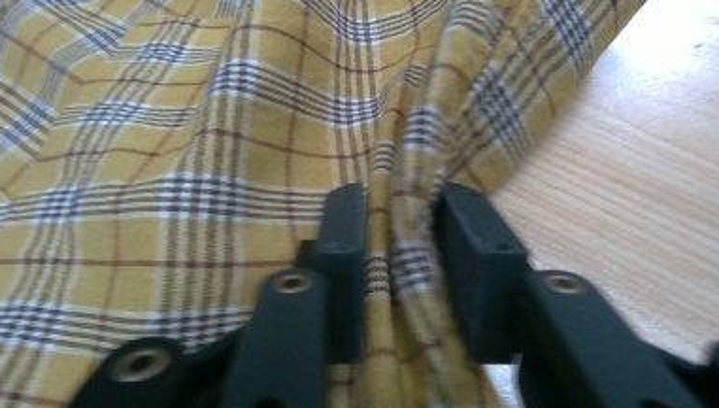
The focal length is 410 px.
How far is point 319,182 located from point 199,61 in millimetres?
68

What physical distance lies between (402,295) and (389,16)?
102mm

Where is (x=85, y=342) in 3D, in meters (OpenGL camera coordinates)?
(-0.063, -0.032, -0.096)

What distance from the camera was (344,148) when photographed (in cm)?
12.3

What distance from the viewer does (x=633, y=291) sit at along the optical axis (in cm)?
10.3

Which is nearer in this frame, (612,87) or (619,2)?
(619,2)

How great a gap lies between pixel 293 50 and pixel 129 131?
0.056 meters

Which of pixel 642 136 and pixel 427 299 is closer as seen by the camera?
pixel 427 299

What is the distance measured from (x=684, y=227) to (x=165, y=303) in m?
0.134

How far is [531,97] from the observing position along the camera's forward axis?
9.7 centimetres

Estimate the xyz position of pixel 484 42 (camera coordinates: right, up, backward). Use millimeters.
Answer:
(28, 36, -90)

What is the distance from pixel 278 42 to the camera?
11.4cm

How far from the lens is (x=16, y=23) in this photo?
0.152 meters

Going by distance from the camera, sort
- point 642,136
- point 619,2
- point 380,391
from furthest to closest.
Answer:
point 642,136 > point 619,2 > point 380,391

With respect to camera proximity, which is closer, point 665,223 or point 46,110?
point 665,223

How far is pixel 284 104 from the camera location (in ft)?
0.382

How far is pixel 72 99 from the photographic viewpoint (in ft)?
0.456

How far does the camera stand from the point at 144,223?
98mm

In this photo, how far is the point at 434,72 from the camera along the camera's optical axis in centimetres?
9.0

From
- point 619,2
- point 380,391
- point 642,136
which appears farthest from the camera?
point 642,136

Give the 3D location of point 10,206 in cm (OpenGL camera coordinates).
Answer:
(-10.6, -0.1, -12.5)

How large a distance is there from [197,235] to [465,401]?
2.71 inches

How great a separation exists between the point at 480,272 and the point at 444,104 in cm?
3.8
